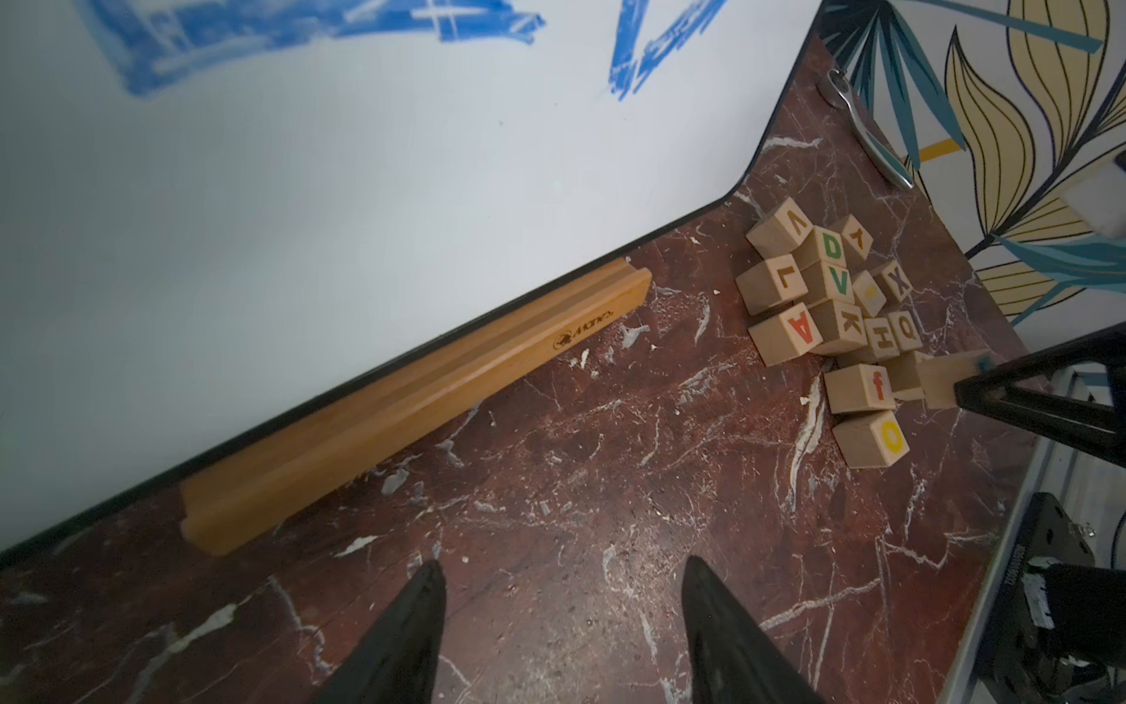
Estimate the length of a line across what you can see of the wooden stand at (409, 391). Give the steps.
True size ≈ 2.5 cm
Edges: (398, 370), (431, 431)
Size in pixels = √((431 − 398)² + (431 − 370)²) = 69 px
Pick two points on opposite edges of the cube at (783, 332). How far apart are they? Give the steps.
True size ≈ 3.0 cm
Edges: (775, 316), (796, 356)
Size in pixels = √((796 − 775)² + (356 − 316)²) = 45 px
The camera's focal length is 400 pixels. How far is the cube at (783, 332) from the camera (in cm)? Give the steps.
Distance = focal length × true size ÷ size in pixels = 400 × 3.0 ÷ 45 = 26.7 cm
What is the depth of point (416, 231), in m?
0.120
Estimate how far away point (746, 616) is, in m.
0.074
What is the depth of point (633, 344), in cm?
25.5
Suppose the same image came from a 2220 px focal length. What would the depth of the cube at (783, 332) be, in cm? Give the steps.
Distance = focal length × true size ÷ size in pixels = 2220 × 3.0 ÷ 45 = 148.0 cm
